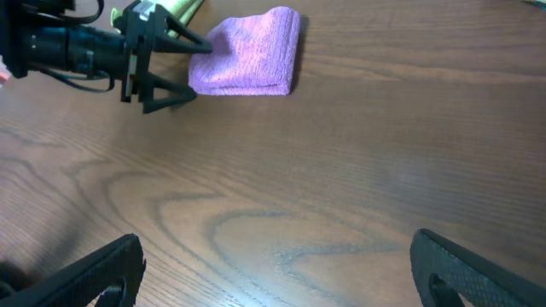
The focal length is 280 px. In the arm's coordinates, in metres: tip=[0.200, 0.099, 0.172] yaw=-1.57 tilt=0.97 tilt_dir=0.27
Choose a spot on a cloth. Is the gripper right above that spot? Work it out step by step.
Cloth: at (247, 67)
Where the gripper would land: (345, 282)
Offset right in the picture ≈ -0.088 m
Offset up in the picture ≈ 0.249 m
Picture right, in the arm's axes = (cos(yaw), sin(yaw)) = (cos(-1.57), sin(-1.57)) = (0.001, -1.000)
Picture up, in the arm's axes = (-sin(yaw), cos(yaw)) = (1.000, 0.001)
Move = offset right × picture right + offset up × picture up = -0.088 × (0.001, -1.000) + 0.249 × (1.000, 0.001) = (0.249, 0.088) m
Target = tip + move = (0.200, 0.099) + (0.249, 0.088) = (0.449, 0.187) m
Length of the move = √(0.249² + 0.088²) = 0.264 m
Lined up (within 0.02 m)? 0.264 ≥ 0.02, so no
